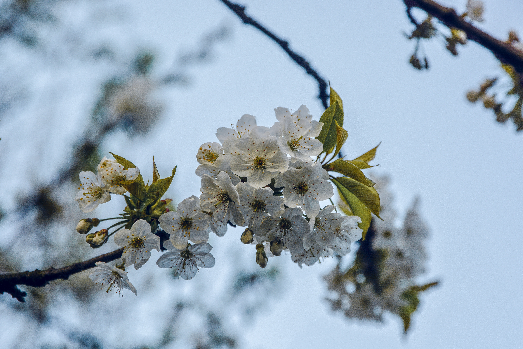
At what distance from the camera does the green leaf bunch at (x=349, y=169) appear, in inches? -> 7.6 inches.
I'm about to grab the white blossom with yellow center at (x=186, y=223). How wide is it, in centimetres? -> 2.3 centimetres.
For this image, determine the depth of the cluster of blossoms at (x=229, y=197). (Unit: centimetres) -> 18.5 centimetres.
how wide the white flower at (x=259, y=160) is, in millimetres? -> 29 millimetres.
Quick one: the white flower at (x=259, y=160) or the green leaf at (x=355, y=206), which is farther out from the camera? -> The green leaf.
